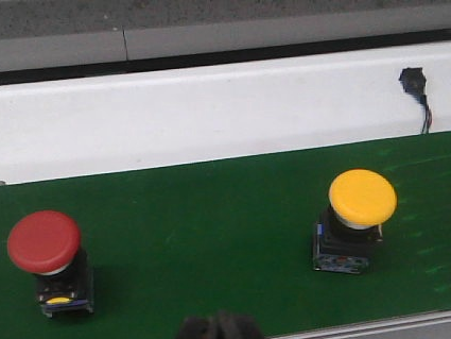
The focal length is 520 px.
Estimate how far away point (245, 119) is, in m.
0.51
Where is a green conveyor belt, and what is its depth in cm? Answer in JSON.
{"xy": [197, 238], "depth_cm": 37.0}
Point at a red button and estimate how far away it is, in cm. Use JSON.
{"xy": [45, 241], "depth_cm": 28.8}
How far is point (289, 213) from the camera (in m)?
0.38
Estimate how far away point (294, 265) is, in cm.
35.8
